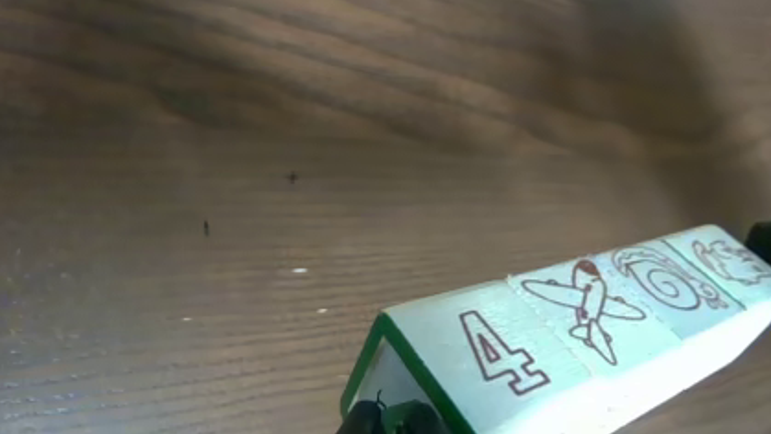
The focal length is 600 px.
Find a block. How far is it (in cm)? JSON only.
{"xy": [543, 352], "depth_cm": 10.6}
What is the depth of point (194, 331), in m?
0.202
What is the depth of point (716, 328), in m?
0.130
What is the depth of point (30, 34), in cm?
18.3
